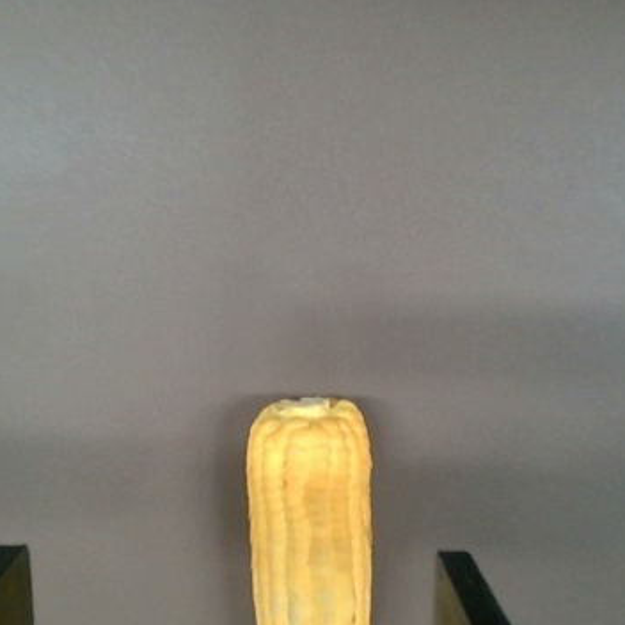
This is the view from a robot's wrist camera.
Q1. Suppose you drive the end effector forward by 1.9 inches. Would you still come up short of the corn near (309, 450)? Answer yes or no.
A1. yes

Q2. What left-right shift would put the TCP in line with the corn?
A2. 0.8 inches right, more or less.

